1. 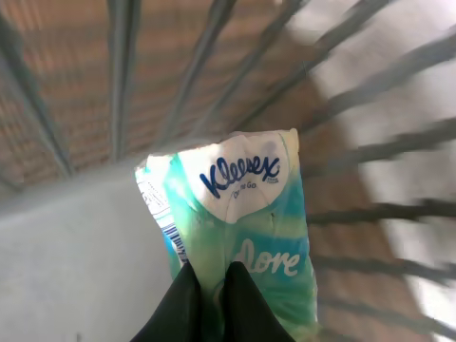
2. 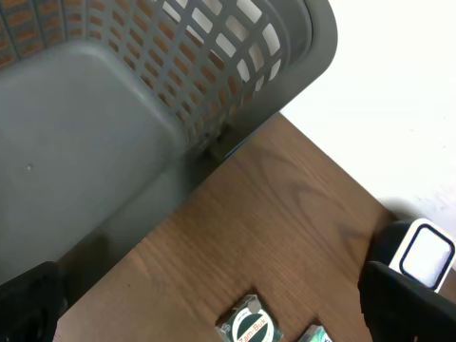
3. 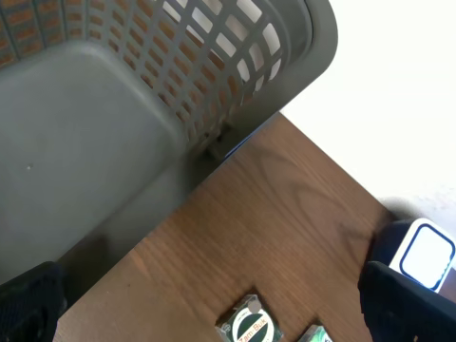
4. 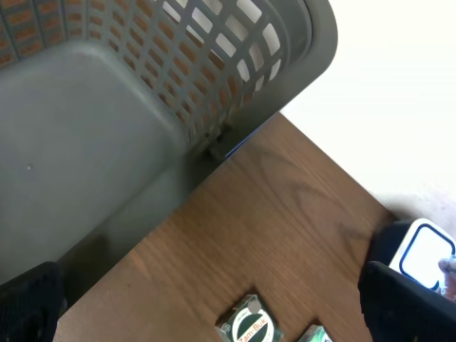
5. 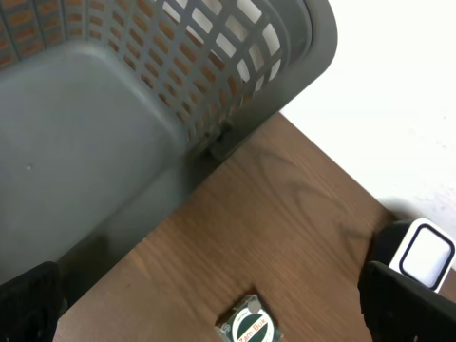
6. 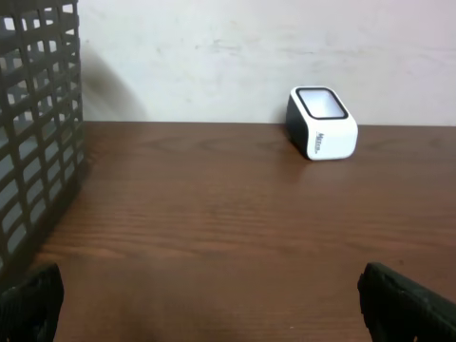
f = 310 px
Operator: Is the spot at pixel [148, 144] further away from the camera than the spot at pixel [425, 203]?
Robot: Yes
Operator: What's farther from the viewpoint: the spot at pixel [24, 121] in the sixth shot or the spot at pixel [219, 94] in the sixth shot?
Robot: The spot at pixel [219, 94] in the sixth shot
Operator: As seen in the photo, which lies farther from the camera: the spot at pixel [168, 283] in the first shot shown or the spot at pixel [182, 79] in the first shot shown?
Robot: The spot at pixel [168, 283] in the first shot shown
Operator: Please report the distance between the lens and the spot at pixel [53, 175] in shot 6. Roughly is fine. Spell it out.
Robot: Thirty-one centimetres
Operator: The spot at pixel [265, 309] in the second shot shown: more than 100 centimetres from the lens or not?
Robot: No
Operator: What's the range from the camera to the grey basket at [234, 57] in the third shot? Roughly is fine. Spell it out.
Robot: Thirty centimetres
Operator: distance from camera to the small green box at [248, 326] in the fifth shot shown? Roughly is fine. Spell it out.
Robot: Thirty-nine centimetres
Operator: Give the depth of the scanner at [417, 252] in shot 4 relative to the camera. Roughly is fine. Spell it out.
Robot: Forty-seven centimetres
